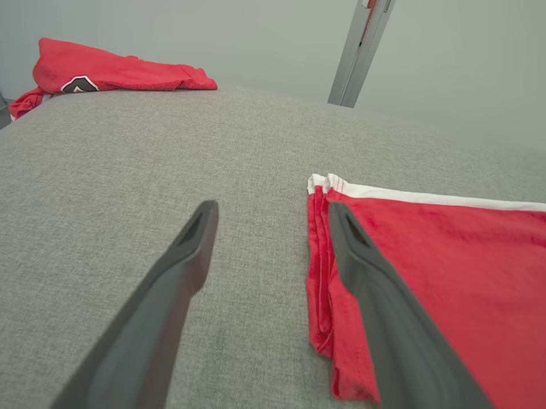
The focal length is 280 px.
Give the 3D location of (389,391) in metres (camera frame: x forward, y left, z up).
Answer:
(0.061, -0.025, -0.040)

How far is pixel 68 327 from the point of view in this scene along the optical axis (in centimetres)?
14.7

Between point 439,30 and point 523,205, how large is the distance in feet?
1.753

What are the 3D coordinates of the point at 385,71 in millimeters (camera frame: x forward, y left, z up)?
(662, -269, 320)

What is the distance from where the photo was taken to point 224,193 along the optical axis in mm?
228

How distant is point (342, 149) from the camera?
1.006ft

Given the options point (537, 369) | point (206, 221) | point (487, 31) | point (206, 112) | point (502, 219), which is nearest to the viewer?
point (206, 221)

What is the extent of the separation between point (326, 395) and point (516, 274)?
16.2 centimetres

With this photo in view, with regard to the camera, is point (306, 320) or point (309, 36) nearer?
point (306, 320)

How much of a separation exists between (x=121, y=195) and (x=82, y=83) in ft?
0.742

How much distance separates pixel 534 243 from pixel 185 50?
73.7 centimetres

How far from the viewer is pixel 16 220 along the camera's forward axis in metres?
0.185

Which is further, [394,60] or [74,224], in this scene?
[394,60]

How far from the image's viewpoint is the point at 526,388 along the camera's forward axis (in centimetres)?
15.1

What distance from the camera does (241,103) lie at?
35.4cm

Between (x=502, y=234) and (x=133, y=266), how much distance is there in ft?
0.903

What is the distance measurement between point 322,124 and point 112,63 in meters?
0.294

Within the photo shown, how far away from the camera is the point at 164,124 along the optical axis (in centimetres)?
29.0

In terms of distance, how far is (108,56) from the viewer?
368mm

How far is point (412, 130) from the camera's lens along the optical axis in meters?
0.387

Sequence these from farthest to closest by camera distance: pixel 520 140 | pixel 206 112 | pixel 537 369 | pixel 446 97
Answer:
1. pixel 520 140
2. pixel 446 97
3. pixel 206 112
4. pixel 537 369

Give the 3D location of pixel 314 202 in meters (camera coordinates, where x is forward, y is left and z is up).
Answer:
(0.232, -0.034, 0.002)

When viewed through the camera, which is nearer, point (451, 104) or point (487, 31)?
point (487, 31)
